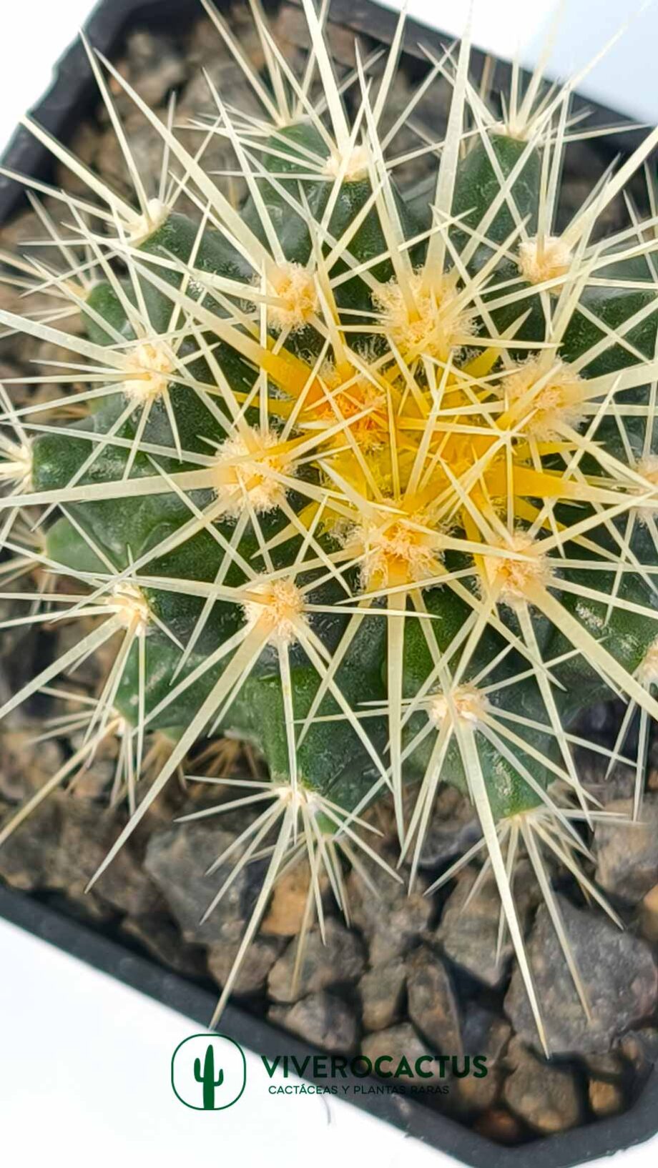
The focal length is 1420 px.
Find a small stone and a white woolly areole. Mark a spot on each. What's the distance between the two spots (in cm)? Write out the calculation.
Small stone: at (197, 888), depth ≈ 13.9 cm
White woolly areole: at (424, 318), depth ≈ 10.1 cm
Gap in the image plane ≈ 5.3 cm
Depth gap = 13.9 - 10.1 = 3.8 cm
Straight-line distance = √(gap in the image plane² + depth gap²) = √(5.3² + 3.8²) = 6.5 cm
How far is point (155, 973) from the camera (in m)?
0.137
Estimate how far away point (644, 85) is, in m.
0.157
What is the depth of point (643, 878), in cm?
14.1
